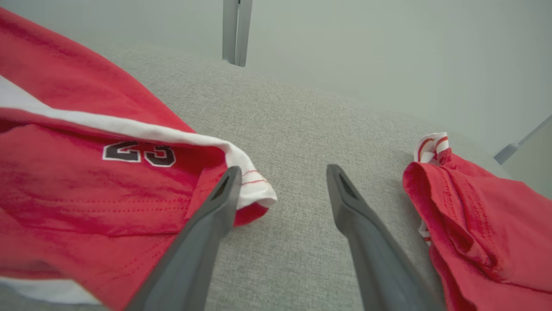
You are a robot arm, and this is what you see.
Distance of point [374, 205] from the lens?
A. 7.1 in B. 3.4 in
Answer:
A
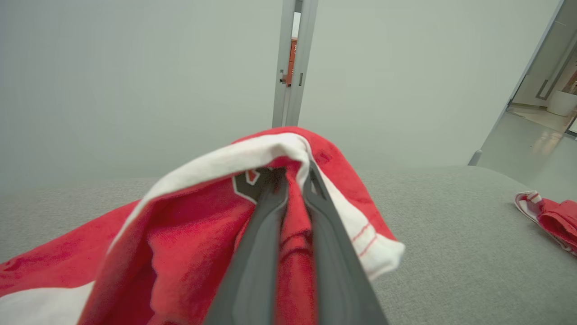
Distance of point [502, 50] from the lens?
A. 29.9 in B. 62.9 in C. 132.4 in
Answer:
A
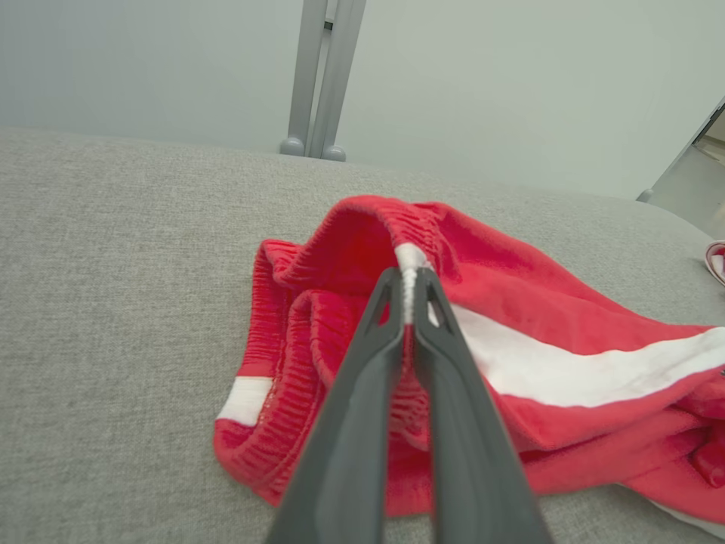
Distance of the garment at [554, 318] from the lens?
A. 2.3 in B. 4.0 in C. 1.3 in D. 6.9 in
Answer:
D
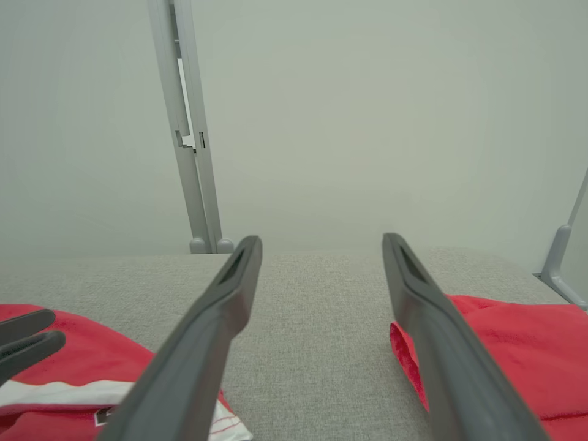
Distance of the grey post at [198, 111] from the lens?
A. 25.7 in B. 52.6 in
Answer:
A
